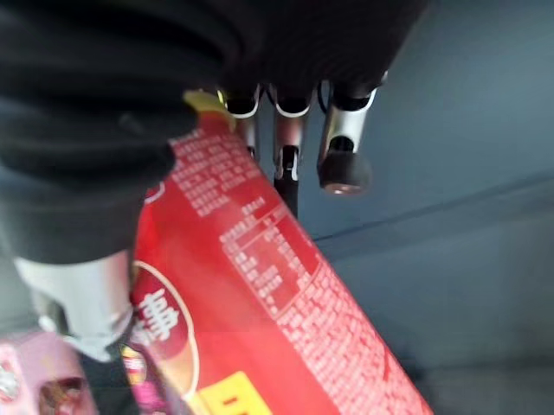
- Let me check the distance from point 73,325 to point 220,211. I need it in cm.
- Approx. 5.0 cm.
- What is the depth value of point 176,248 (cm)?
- Approx. 8.4 cm.
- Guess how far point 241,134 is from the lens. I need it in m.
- Approx. 0.132 m.
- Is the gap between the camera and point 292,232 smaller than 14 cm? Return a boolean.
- True
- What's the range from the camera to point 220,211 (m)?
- Approx. 0.089 m.
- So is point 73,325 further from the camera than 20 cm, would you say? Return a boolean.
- False
